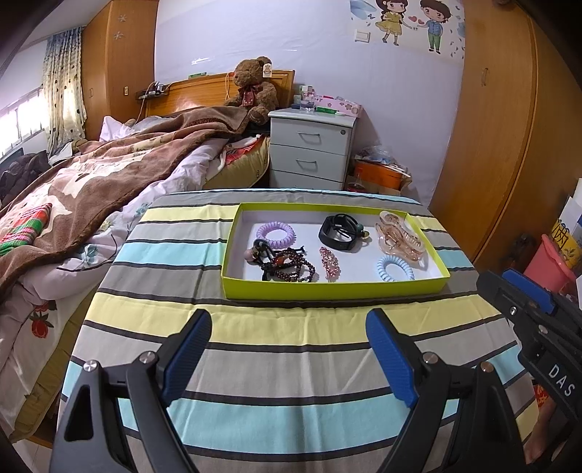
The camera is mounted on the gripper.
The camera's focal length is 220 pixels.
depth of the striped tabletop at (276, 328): 21.3 centimeters
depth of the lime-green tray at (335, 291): 22.6 centimeters
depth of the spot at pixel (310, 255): 29.0 centimeters
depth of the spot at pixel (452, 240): 34.6 centimeters
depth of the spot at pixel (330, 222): 31.9 centimeters
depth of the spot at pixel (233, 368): 17.6 centimeters
